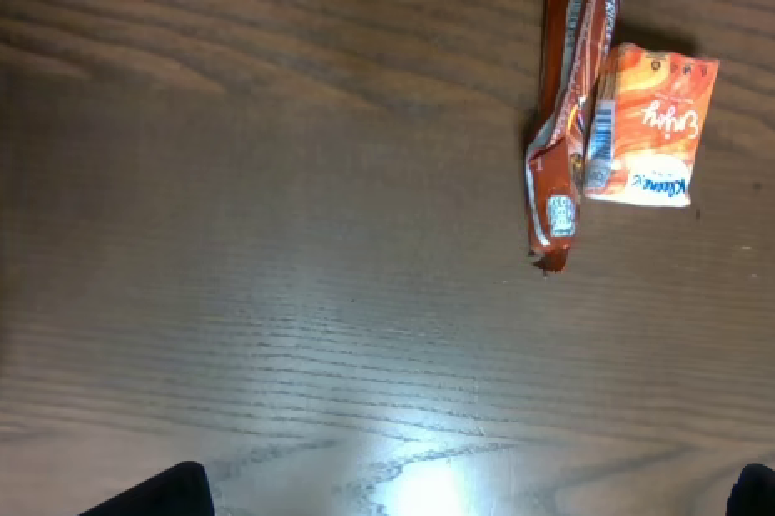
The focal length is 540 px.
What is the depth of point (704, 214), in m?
0.31
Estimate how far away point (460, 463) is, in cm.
32.3
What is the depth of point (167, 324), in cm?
28.2
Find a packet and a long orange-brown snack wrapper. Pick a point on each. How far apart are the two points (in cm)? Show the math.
Packet: pixel (655, 86), depth ≈ 25.6 cm
Long orange-brown snack wrapper: pixel (558, 202), depth ≈ 25.3 cm
Offset across the image ≈ 7.3 cm
Depth offset = 25.6 - 25.3 = 0.3 cm
Total distance = sqrt(offset across the image^2 + depth offset^2) = sqrt(7.3^2 + 0.3^2) = 7.3 cm
